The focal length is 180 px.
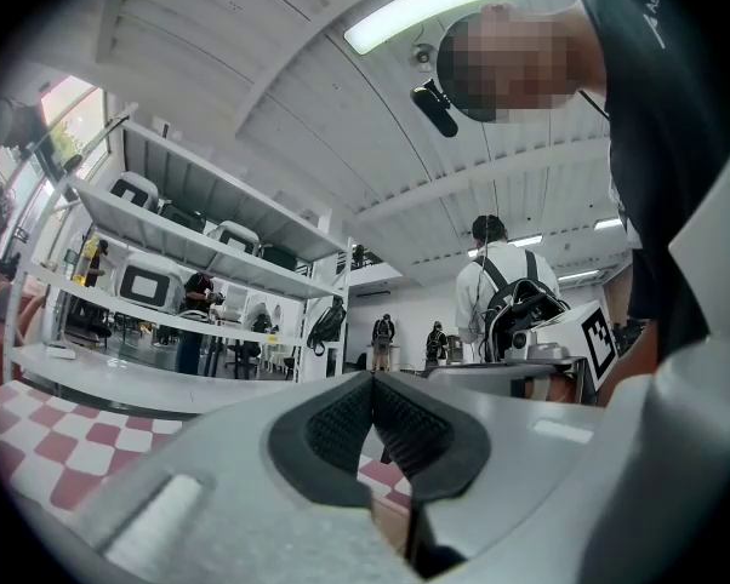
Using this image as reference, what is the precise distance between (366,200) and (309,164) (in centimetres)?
96.0

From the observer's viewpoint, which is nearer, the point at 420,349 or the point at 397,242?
the point at 397,242

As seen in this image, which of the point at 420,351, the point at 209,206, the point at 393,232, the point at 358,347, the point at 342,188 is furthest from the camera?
the point at 358,347

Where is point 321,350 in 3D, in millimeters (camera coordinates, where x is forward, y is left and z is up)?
(1253, 305, -418)

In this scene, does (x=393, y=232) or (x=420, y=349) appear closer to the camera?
(x=393, y=232)

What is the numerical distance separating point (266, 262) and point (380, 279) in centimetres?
456.7

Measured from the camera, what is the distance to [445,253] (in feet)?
12.753

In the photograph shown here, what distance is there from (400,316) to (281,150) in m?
5.168

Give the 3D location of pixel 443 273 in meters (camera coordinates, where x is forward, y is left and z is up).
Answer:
(4.849, -2.189, 0.520)

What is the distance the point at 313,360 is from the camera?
5.956 ft

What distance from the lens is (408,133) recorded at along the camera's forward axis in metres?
1.481

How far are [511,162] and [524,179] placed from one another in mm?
549

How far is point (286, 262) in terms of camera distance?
4.433ft

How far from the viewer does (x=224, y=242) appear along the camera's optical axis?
1003 mm

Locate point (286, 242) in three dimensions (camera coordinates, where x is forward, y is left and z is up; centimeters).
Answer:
(165.1, 75.4, 46.8)

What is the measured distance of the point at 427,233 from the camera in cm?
320.7

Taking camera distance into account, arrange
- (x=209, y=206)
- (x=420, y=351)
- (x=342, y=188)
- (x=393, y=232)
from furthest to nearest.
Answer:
(x=420, y=351) → (x=393, y=232) → (x=342, y=188) → (x=209, y=206)

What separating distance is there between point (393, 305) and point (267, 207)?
17.122ft

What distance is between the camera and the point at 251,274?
1.270m

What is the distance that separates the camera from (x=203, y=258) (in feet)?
3.434

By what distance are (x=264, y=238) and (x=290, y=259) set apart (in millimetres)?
483

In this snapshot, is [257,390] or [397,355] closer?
[257,390]

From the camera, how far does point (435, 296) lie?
17.156ft
